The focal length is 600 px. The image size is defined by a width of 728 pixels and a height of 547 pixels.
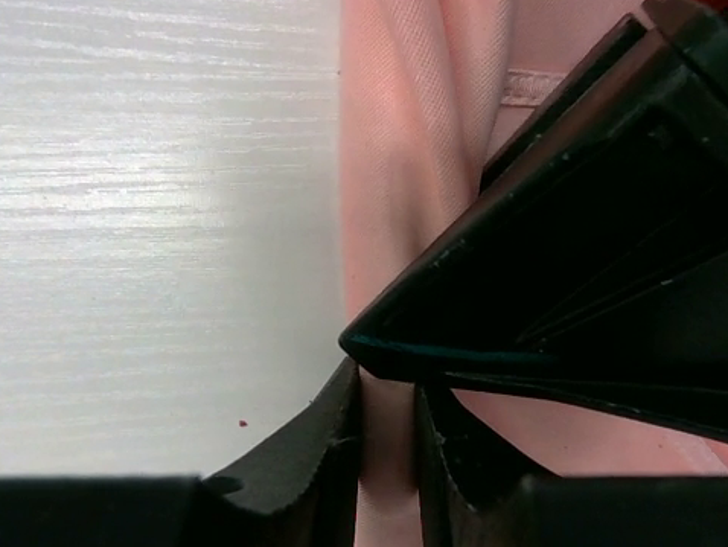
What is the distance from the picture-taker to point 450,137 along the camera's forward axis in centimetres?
12.0

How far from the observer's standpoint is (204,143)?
0.129m

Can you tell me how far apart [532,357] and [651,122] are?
0.157ft

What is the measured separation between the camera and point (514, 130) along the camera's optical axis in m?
0.135

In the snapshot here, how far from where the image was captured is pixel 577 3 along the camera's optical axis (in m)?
0.127

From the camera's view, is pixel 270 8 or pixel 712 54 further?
pixel 270 8

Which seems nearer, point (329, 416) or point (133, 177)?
point (329, 416)

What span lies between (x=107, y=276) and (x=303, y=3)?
74mm

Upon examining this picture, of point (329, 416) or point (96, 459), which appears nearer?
point (329, 416)

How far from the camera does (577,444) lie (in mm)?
169

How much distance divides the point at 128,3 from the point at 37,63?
0.86 inches

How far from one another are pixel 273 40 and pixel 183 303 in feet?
0.204

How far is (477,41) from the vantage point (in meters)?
0.121

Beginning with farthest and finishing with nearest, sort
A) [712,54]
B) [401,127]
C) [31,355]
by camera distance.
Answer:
[31,355]
[401,127]
[712,54]

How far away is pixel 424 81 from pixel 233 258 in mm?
58

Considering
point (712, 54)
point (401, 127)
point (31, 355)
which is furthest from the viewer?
point (31, 355)

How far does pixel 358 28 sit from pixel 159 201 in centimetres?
5.7

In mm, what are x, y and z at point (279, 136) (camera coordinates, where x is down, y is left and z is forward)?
(-30, 18, 130)

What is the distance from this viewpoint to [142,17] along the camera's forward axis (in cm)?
12.0

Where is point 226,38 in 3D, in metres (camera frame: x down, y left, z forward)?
(-0.048, 0.028, 0.123)

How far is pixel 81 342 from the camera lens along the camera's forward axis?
142 mm

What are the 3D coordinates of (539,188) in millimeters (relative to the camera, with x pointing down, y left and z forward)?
(-12, -24, 80)

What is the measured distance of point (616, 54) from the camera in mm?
105
